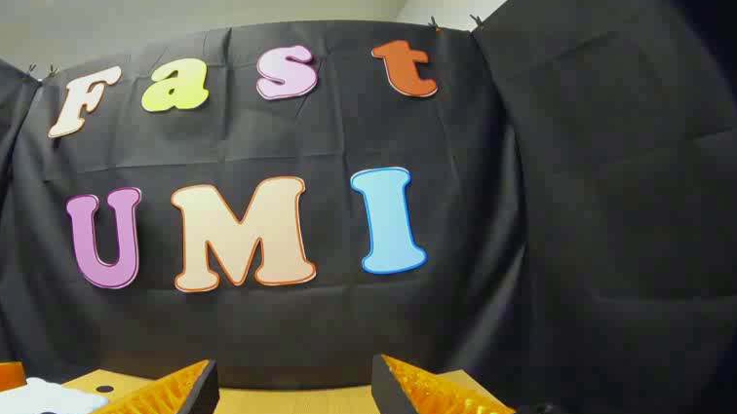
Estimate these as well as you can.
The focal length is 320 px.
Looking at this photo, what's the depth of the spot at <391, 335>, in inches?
Roughly 29.4 in.
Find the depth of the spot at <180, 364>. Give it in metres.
0.642 m, roughly.
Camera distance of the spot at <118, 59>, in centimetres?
Estimated at 86.4 cm.
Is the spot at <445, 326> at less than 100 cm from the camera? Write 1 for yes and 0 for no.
1
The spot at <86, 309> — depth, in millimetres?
About 590 mm from the camera.
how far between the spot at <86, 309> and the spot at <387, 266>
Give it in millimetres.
~905 mm
